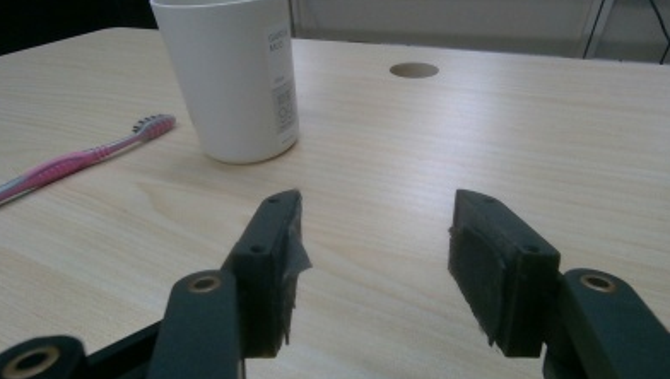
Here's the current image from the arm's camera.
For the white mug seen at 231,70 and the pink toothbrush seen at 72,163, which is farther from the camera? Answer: The pink toothbrush.
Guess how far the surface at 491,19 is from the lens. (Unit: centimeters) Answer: 134.1 cm.
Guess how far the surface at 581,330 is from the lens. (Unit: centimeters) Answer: 5.8 cm.
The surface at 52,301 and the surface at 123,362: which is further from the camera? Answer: The surface at 52,301.
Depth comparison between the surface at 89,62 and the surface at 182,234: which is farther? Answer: The surface at 89,62.
